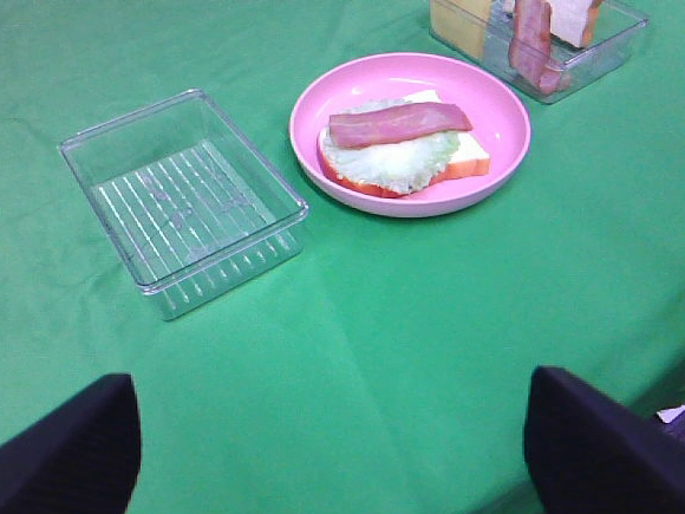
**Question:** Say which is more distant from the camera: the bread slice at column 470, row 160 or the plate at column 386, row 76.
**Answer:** The plate.

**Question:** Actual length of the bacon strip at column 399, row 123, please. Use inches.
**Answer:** 4.9in.

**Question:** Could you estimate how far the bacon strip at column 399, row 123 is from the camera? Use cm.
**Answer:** 51.6cm.

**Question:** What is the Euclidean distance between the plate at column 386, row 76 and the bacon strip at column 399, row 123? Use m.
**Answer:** 0.092m.

